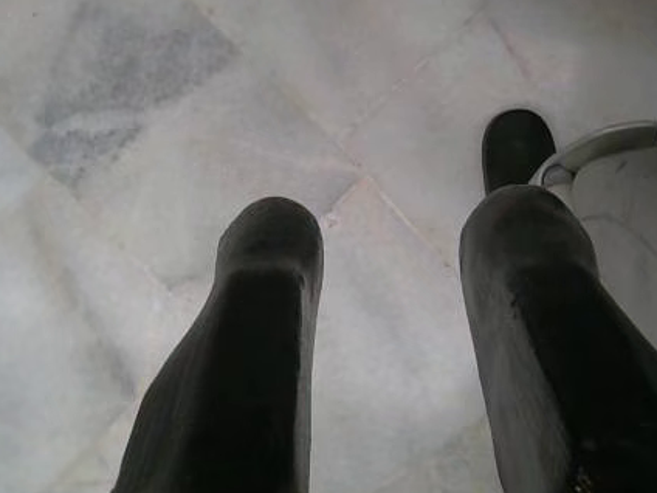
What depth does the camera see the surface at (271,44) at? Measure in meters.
0.594 meters, roughly.

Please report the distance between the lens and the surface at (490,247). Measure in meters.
Around 0.087 meters.

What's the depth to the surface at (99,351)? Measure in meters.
Depth: 0.696 meters.

